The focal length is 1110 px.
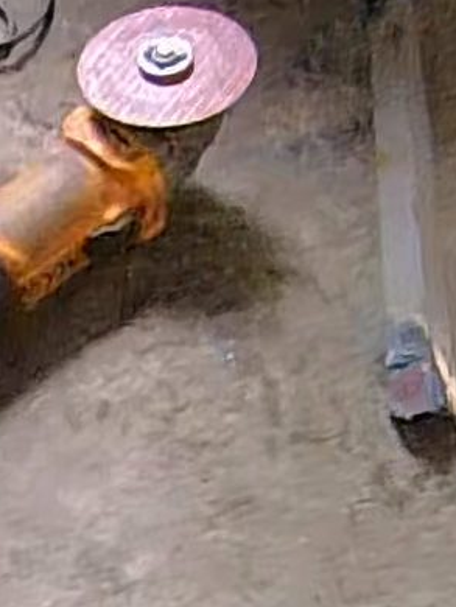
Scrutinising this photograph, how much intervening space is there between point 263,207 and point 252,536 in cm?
21.0

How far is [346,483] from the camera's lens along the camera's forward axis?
559 millimetres

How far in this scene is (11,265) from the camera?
22.07 inches

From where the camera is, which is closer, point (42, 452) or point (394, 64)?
point (42, 452)

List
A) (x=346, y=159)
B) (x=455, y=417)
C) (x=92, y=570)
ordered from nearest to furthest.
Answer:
(x=92, y=570)
(x=455, y=417)
(x=346, y=159)

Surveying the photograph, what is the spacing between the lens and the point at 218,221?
65.3cm

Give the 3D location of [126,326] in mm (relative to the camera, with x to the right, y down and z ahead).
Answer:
(-55, 12, 599)

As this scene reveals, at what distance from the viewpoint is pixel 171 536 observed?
53.6 centimetres

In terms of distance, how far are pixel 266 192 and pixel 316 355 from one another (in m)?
0.123

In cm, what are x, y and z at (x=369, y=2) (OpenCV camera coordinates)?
(9.9, -21.1, 78.3)

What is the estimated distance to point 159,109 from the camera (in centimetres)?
57.8

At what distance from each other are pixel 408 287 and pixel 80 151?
0.645 feet

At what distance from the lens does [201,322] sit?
602 mm

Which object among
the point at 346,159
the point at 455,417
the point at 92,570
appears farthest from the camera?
the point at 346,159

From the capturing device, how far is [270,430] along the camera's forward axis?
57.1cm

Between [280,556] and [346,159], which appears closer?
[280,556]

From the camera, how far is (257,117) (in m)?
0.713

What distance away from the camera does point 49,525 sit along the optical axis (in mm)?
536

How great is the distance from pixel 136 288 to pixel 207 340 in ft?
0.166

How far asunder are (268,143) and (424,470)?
238 mm

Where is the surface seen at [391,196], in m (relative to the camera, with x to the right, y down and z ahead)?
(0.097, -0.064, 0.669)
